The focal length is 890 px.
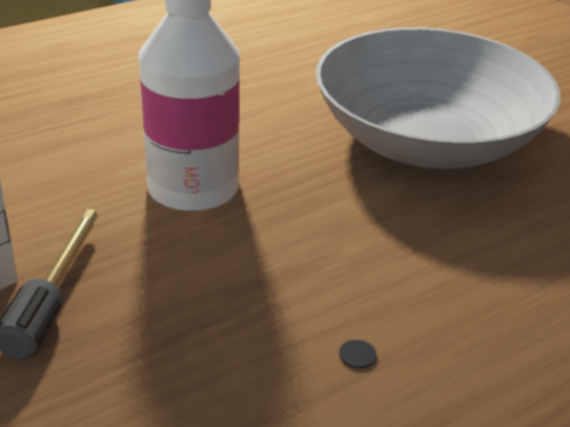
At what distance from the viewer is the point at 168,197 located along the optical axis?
0.630m

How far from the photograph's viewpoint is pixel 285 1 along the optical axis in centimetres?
94.0

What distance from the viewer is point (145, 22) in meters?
0.885

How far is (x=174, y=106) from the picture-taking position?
583 millimetres

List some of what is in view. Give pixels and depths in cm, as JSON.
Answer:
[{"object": "coin", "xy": [358, 353], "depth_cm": 52.1}, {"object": "screwdriver", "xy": [39, 301], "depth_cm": 51.2}, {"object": "bottle", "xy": [190, 103], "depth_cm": 58.1}, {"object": "bowl", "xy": [436, 96], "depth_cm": 76.3}]

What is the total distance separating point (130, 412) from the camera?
0.483m

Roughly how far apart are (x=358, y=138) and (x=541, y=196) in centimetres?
14.4

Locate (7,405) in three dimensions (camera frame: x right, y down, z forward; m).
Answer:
(-0.150, 0.104, 0.484)

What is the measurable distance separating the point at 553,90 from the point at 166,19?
0.309m

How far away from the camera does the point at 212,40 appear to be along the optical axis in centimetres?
57.5

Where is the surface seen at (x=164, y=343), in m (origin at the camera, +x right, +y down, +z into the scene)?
(-0.071, 0.077, 0.526)

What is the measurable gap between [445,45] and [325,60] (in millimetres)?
121

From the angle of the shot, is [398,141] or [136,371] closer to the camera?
[136,371]

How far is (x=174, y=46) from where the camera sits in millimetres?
570

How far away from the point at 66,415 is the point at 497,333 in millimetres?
257

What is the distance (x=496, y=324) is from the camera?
0.549 metres
